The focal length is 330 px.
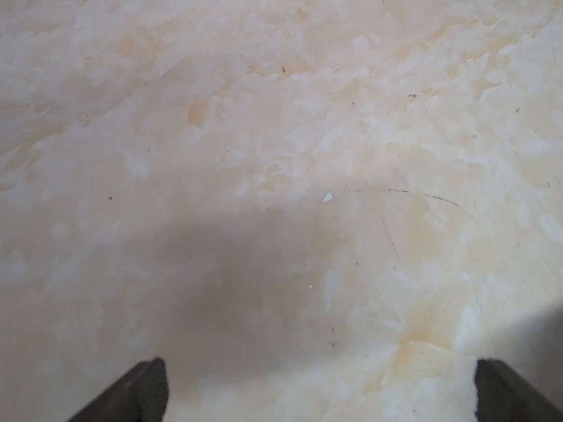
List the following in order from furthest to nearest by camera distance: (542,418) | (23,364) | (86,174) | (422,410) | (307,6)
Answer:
(307,6) > (86,174) > (23,364) > (422,410) > (542,418)

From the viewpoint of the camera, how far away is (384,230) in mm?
207

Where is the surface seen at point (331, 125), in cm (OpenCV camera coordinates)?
(3.7, -5.7, 23.1)

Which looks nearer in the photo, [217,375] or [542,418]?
[542,418]

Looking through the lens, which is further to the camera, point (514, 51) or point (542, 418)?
point (514, 51)

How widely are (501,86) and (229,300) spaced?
24.0 cm

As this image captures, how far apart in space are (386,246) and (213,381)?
4.81 inches

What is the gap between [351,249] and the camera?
0.674ft

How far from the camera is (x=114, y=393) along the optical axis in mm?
86

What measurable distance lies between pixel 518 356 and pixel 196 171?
0.221 meters

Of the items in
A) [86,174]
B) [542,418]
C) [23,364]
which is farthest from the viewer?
[86,174]

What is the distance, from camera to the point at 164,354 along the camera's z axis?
19.8cm

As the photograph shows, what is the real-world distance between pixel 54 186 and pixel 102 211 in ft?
0.125

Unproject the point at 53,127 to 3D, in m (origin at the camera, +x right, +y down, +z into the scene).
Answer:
(-0.157, -0.056, 0.246)

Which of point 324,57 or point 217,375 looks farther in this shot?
point 324,57

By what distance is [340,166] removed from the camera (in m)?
0.222

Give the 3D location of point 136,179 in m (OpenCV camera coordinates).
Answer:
(-0.094, -0.020, 0.230)

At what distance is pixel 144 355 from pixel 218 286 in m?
0.051

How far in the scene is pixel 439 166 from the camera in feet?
0.708

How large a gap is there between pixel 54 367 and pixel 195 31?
228 millimetres

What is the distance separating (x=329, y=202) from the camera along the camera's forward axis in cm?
21.5

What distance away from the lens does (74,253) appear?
0.219m

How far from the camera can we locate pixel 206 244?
0.701 feet
